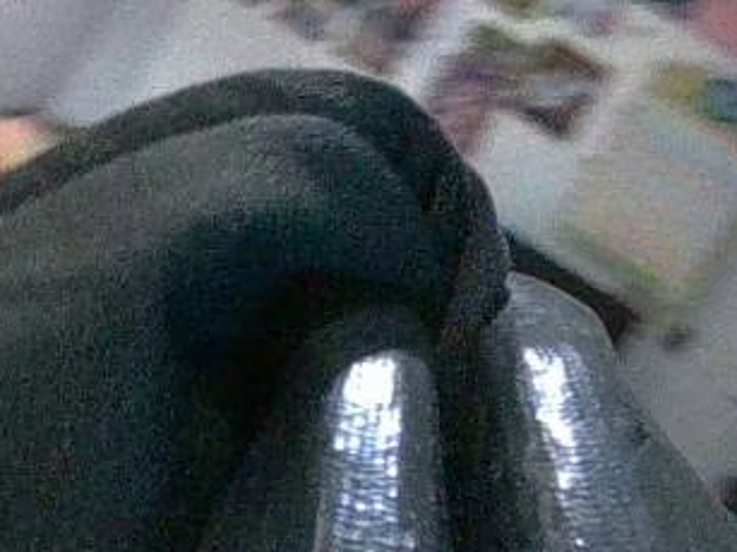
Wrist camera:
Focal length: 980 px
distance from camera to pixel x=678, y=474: 0.06 meters
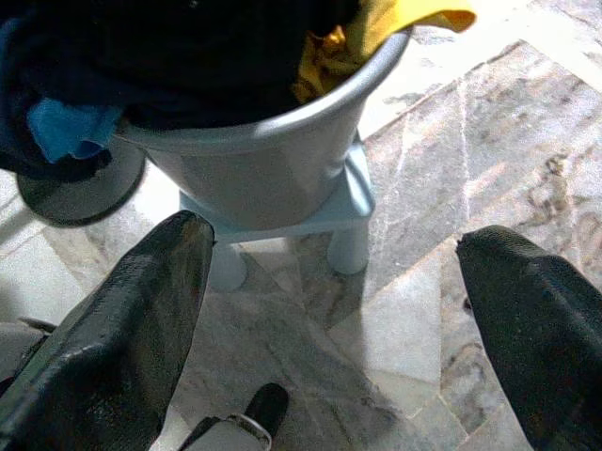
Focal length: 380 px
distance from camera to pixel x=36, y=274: 0.82 meters
